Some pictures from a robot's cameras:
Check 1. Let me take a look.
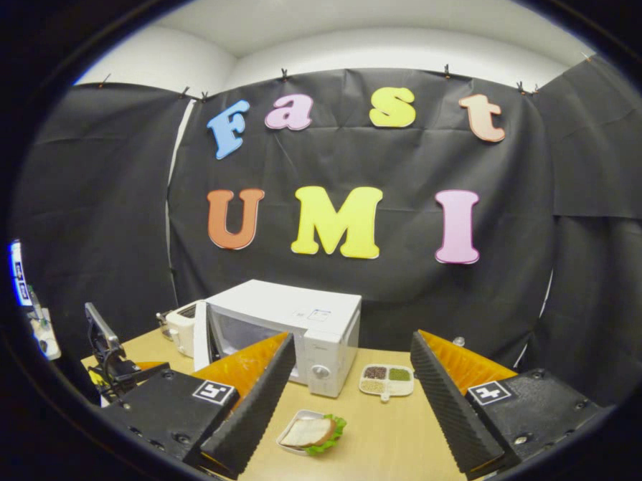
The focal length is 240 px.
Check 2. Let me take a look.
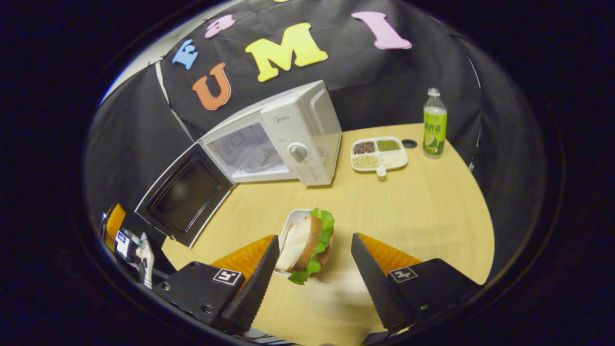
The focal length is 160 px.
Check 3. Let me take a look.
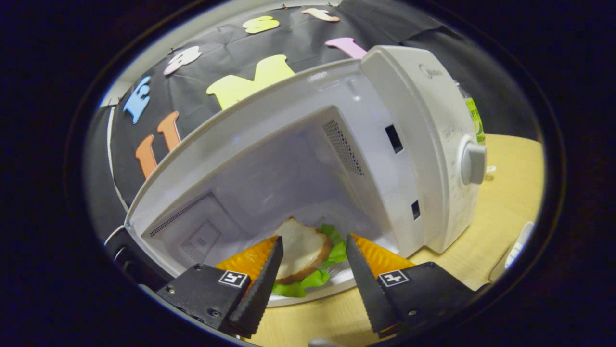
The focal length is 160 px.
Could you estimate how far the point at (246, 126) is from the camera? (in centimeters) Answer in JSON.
{"estimate_cm": 8}
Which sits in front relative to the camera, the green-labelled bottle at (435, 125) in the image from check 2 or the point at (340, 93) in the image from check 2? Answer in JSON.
{"estimate": "green-labelled bottle at (435, 125) in the image from check 2"}
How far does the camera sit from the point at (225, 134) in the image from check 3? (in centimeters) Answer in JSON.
{"estimate_cm": 7}
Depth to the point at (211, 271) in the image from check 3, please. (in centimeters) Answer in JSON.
{"estimate_cm": 6}
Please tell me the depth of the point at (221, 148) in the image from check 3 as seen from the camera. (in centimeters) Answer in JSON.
{"estimate_cm": 8}
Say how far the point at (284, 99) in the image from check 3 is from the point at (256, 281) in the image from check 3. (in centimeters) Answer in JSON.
{"estimate_cm": 12}
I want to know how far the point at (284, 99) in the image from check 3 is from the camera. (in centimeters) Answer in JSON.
{"estimate_cm": 7}
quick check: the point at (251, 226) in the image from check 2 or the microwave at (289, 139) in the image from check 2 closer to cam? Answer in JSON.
{"estimate": "microwave at (289, 139) in the image from check 2"}
